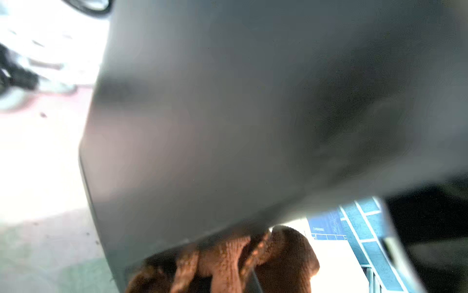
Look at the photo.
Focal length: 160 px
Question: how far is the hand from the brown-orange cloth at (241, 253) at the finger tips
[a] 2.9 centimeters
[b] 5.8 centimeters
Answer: a

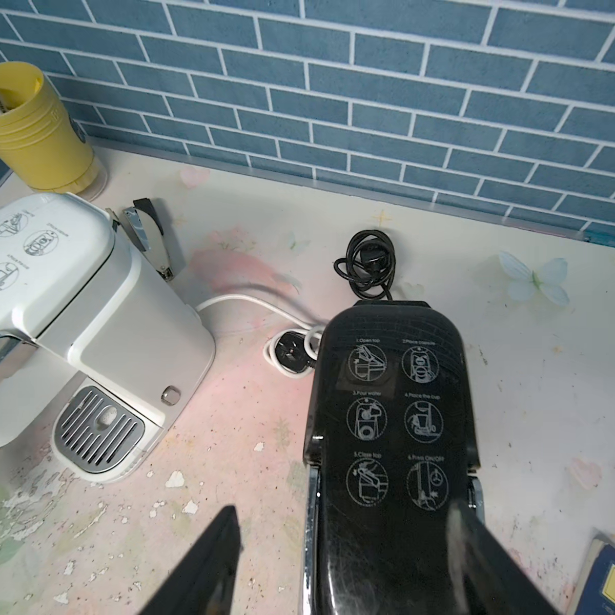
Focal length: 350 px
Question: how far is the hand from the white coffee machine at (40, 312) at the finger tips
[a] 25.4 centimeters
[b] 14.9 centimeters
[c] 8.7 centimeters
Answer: a

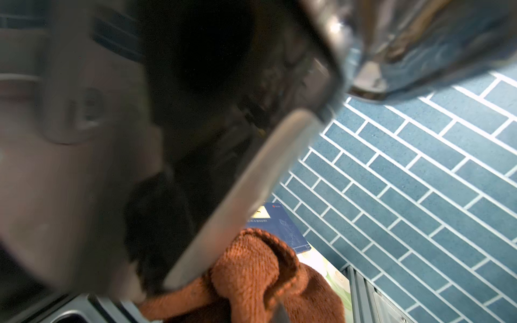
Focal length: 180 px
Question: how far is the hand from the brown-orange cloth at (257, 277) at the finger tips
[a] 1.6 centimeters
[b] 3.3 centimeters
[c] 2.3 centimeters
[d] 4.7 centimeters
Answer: b

